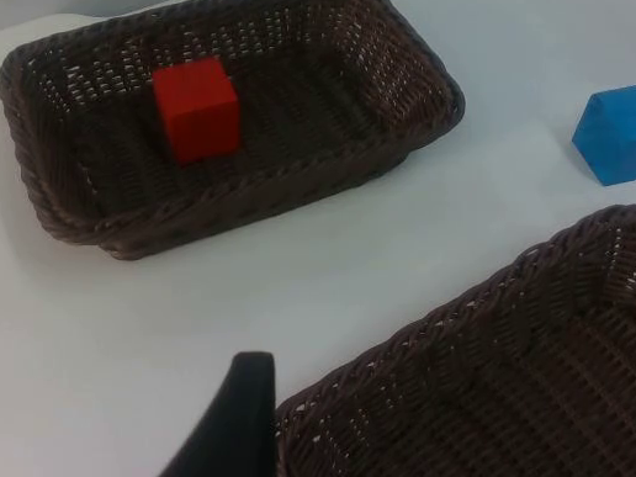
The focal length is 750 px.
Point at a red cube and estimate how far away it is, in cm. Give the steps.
Position in the image: (197, 110)
Opposite edges: (187, 63), (211, 156)
Size in pixels = sqrt((211 - 187)^2 + (156 - 63)^2) = 96 px
Physical size ≈ 6.8 cm
Distance = focal length * physical size / size in pixels = 750 * 6.8 / 96 = 53.1 cm
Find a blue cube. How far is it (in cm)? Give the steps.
Position in the image: (624, 132)
Opposite edges: (612, 90), (630, 180)
Size in pixels = sqrt((630 - 612)^2 + (180 - 90)^2) = 92 px
Physical size ≈ 6.6 cm
Distance = focal length * physical size / size in pixels = 750 * 6.6 / 92 = 53.8 cm
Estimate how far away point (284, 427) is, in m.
0.379
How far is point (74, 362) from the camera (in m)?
0.466
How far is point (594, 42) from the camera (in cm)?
65.6
